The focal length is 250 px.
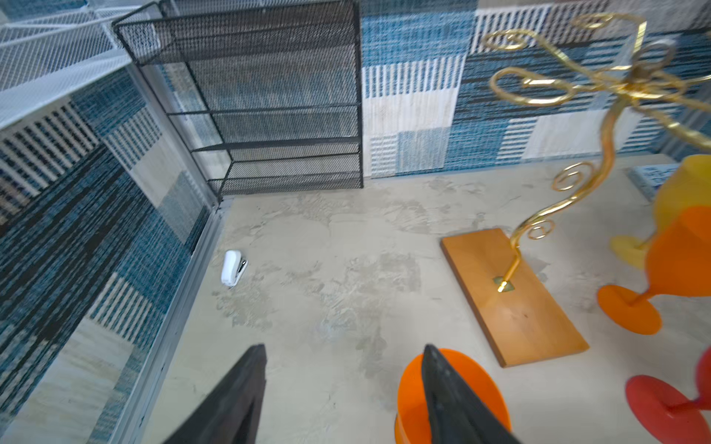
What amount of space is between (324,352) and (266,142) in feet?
1.34

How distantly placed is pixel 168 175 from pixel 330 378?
0.52 m

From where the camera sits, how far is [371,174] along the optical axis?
0.67 m

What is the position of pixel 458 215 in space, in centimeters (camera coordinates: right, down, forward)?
(24.9, -0.1, 53.9)

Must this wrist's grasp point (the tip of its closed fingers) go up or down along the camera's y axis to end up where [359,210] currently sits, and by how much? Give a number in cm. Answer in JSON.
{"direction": "up", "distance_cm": 6.1}

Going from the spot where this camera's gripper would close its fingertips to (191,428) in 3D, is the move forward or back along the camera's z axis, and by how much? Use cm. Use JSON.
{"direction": "back", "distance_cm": 3.8}

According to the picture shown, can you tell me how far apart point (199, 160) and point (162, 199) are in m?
0.12

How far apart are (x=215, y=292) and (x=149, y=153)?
0.30m

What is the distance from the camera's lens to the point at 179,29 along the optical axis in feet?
1.30

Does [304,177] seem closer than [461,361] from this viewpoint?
No

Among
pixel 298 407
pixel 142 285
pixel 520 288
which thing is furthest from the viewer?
pixel 142 285

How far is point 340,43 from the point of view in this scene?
1.377ft

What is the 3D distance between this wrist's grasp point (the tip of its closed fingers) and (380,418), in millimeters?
308

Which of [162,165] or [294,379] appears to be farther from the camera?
[162,165]

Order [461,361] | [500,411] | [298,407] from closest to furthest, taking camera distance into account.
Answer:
[500,411], [461,361], [298,407]

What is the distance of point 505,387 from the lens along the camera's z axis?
1.091 ft

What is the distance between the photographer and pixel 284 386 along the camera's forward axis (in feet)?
1.18

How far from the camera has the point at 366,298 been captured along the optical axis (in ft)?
1.43

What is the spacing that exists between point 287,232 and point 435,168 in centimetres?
42.2

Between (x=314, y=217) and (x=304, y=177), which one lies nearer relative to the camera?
(x=314, y=217)

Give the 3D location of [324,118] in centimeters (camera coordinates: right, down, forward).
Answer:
(-4.2, -20.0, 54.8)

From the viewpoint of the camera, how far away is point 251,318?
431 millimetres

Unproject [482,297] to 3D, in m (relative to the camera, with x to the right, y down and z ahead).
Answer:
(0.221, 0.122, 0.396)

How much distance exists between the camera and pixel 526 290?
39.8 cm

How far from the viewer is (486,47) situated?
49.6 cm

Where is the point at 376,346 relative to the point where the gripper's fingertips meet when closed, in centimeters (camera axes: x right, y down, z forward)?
(5.0, 13.9, 28.7)

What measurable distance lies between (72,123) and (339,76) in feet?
1.44
